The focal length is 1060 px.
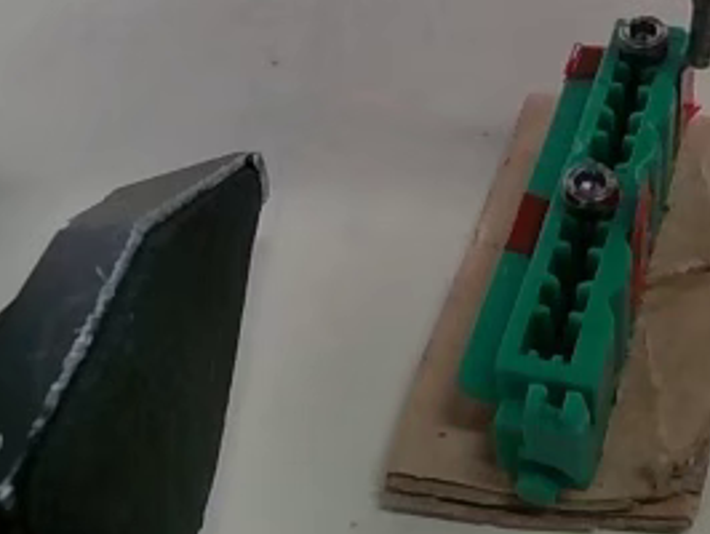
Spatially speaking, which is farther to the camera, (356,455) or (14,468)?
(356,455)

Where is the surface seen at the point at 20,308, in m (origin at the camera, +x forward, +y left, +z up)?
(0.075, 0.022, -0.002)

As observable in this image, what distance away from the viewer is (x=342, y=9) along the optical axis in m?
0.140

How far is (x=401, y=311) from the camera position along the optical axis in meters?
0.108

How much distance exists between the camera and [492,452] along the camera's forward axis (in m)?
0.094

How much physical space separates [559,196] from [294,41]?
55 mm

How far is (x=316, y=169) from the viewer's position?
0.122m

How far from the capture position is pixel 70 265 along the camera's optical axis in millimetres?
79

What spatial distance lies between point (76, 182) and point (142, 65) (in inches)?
0.79

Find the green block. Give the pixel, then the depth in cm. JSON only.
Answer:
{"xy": [583, 228], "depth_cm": 9.3}

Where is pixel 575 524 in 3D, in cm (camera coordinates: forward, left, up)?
(9.1, -1.8, -2.1)

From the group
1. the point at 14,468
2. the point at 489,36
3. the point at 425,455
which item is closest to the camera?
the point at 14,468

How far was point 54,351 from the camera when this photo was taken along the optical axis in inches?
2.78

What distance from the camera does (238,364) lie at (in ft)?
0.354

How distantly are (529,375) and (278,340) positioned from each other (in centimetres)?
3.2

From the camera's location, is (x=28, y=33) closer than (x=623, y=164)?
No

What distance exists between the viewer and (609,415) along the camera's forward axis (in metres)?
0.092

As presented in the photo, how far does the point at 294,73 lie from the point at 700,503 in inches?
2.85
